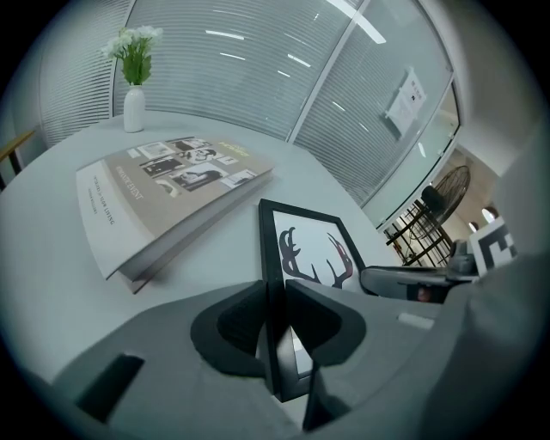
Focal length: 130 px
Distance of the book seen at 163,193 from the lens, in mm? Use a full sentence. In this image, the depth of the book seen at 163,193 is roughly 90 millimetres.
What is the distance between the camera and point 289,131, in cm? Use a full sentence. Point 289,131 has a depth from the camera of 63.0 centimetres.
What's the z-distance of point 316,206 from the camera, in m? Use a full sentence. Point 316,206 appears at a camera distance of 0.249 metres.
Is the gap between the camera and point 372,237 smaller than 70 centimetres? Yes.
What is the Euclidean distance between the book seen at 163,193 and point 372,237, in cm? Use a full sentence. As the crow flies, the book seen at 163,193 to point 372,237 is 37.1 centimetres.
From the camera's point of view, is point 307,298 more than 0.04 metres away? Yes.
